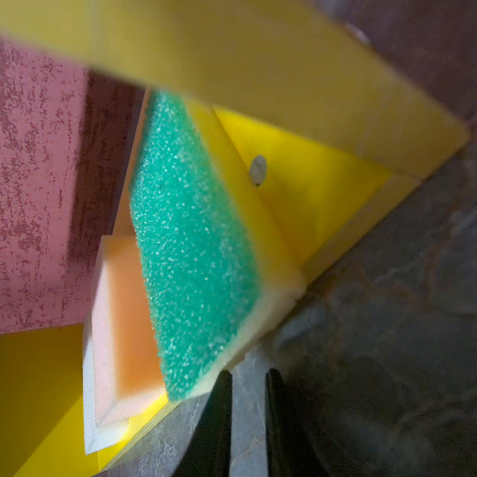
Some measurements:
Where, left or right, would the yellow bottom board seen at (313, 194) be in a top-bottom flipped copy of the picture?
a) right b) left
Answer:
a
If the gripper must move away from the peach foam sponge seen at (127, 313), should it shift left or right in this view?
a) left b) right
Answer:
b
Of the statements the peach foam sponge seen at (127, 313) is nearer or the green-topped rectangular foam sponge seen at (194, 231) is nearer, regarding closeness to the lens, which one is an error?
a) the green-topped rectangular foam sponge is nearer b) the peach foam sponge is nearer
Answer:
b
